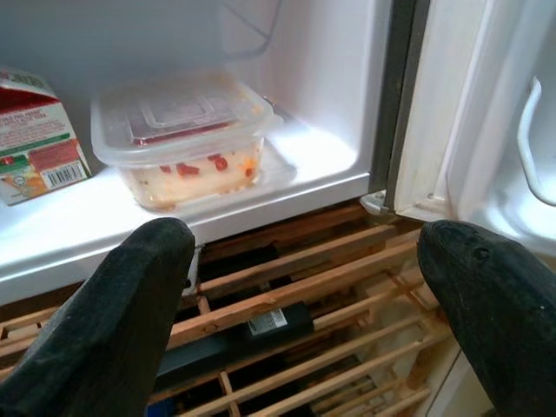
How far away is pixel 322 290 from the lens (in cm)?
28.0

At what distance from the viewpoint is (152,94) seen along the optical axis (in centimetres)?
34.8

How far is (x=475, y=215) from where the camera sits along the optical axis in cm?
20.4

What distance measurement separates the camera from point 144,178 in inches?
10.16

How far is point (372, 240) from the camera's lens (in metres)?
0.319

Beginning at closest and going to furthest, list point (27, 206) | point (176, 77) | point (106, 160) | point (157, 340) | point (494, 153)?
point (157, 340)
point (494, 153)
point (106, 160)
point (27, 206)
point (176, 77)

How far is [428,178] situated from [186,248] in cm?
22.0

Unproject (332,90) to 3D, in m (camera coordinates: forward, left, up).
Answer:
(0.332, -0.051, 0.108)

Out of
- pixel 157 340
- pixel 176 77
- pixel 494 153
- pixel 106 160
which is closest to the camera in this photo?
pixel 157 340

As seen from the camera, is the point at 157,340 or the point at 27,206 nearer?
the point at 157,340

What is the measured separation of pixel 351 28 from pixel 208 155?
0.496 feet

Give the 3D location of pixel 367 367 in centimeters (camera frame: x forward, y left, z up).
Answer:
(42.1, -10.7, -19.5)

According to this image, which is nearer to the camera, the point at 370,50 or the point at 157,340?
the point at 157,340

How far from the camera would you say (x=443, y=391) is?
555 millimetres

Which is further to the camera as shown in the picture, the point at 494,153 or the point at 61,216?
the point at 61,216

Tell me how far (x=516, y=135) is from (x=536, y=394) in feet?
0.476

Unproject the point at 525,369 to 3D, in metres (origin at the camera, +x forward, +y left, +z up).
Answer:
(0.063, -0.044, -0.030)

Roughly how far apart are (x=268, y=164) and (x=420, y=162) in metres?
0.136

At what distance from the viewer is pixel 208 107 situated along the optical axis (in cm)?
30.1

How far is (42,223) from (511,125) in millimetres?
323

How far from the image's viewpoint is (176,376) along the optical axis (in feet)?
1.272

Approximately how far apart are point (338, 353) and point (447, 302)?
0.372 meters

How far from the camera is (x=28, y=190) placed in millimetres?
298
